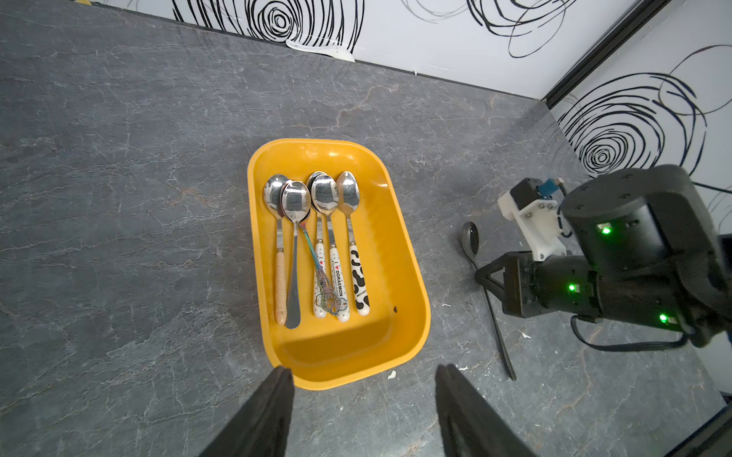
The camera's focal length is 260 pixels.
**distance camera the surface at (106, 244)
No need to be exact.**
0.25 m

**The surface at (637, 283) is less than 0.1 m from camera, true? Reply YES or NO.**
NO

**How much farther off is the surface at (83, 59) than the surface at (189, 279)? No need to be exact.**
0.06 m

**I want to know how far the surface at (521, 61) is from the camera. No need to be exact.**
0.64 m

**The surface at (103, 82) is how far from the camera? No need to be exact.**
0.32 m

